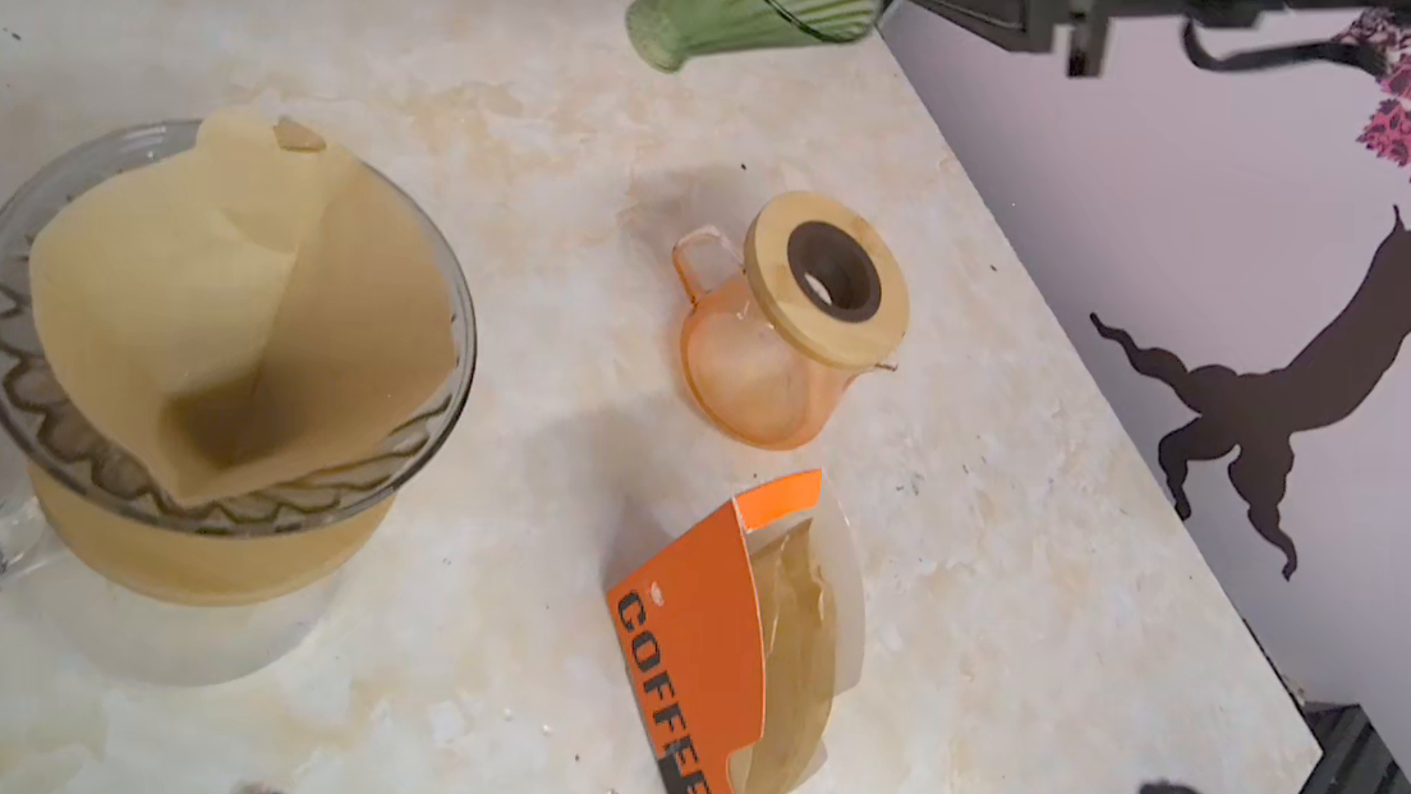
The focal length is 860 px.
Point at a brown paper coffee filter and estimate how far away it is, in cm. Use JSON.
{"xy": [243, 303], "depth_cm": 24.3}
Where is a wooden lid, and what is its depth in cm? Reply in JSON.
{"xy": [822, 271], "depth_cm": 47.9}
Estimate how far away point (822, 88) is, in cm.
72.3
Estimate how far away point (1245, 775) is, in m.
0.584
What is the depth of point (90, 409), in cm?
17.9
